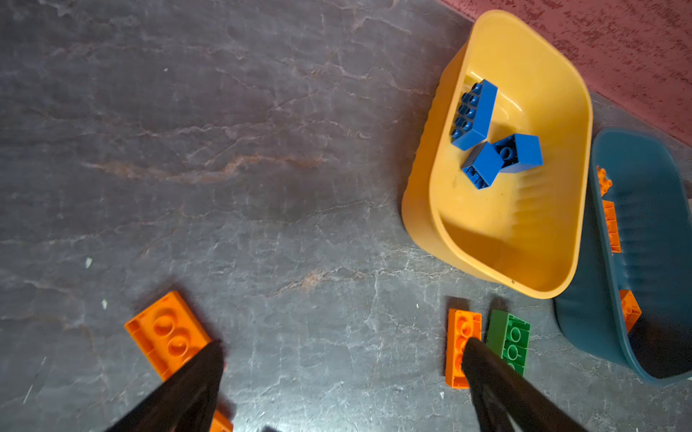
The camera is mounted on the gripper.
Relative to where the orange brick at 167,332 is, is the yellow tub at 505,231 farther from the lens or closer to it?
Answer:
farther
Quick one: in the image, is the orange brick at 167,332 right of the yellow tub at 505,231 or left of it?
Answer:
left
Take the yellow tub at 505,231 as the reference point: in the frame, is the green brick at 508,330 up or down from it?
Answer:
down
